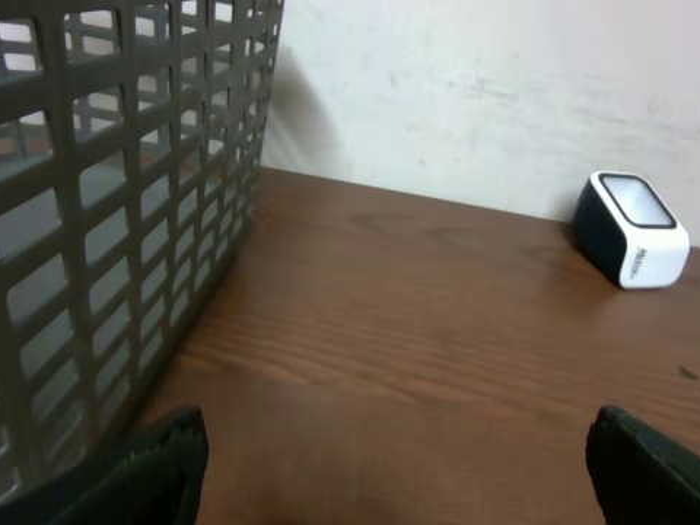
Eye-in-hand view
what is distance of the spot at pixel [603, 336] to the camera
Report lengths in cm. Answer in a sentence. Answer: The spot at pixel [603, 336] lies at roughly 40.4 centimetres from the camera.
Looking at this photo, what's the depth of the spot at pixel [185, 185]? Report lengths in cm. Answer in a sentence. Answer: Measured from the camera, the spot at pixel [185, 185] is 25.2 centimetres away.
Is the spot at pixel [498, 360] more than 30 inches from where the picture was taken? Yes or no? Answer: no
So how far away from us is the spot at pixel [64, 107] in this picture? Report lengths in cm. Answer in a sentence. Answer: From the lens, the spot at pixel [64, 107] is about 14.0 centimetres away.
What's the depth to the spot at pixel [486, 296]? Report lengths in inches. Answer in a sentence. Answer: The estimated depth of the spot at pixel [486, 296] from the camera is 17.2 inches.
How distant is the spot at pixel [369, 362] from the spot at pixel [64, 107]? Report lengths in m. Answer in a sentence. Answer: Taking depth into account, the spot at pixel [64, 107] and the spot at pixel [369, 362] are 0.253 metres apart.
